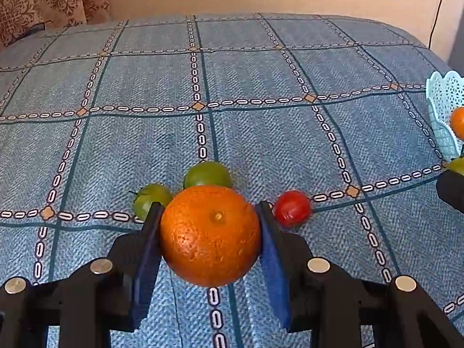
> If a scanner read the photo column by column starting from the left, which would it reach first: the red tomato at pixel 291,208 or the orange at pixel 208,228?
the orange
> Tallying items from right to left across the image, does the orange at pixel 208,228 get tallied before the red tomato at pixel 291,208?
no
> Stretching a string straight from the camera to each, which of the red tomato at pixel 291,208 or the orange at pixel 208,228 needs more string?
the red tomato
